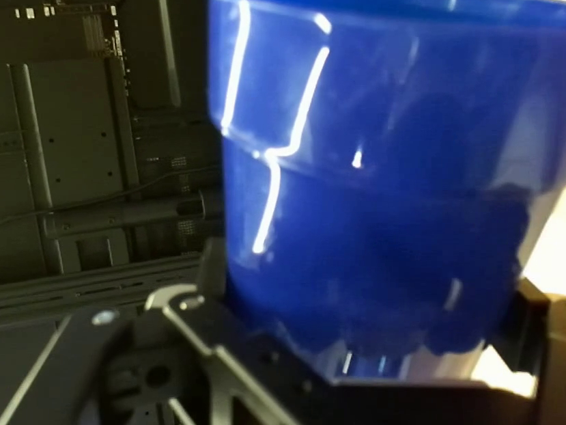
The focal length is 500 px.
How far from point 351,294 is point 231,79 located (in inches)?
2.00

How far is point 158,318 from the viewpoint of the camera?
0.379 feet

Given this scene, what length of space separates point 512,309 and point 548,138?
2.60 inches

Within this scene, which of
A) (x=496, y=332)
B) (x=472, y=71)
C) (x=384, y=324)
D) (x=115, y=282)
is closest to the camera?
(x=472, y=71)

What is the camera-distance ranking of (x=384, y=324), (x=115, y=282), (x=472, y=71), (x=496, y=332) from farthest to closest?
(x=115, y=282)
(x=496, y=332)
(x=384, y=324)
(x=472, y=71)

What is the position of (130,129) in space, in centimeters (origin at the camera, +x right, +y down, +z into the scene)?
(-31.0, -16.8, 99.6)

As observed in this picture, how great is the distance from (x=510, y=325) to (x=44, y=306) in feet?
3.081

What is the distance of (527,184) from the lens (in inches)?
3.55

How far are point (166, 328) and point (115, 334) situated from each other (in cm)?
1.3

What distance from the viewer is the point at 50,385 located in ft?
0.285

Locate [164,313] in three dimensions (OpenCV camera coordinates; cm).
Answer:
(-2.7, 2.3, 11.5)

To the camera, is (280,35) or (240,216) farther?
(240,216)

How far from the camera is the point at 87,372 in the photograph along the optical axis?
90mm

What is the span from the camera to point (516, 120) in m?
0.082

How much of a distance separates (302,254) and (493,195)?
0.126ft

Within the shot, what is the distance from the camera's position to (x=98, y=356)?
9.5cm

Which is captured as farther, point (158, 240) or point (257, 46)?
point (158, 240)

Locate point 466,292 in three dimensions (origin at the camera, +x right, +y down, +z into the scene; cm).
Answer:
(3.9, 1.7, 10.9)

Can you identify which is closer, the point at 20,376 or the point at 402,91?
the point at 402,91

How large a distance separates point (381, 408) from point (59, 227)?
3.159ft

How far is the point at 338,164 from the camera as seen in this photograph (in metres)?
0.090

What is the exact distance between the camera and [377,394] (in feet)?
0.302

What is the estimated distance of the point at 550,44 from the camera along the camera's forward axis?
7.6 centimetres
